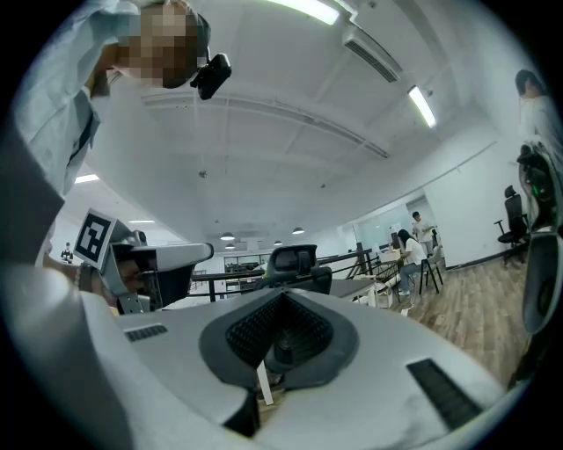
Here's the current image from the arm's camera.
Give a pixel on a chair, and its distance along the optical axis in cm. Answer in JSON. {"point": [295, 261], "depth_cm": 74}
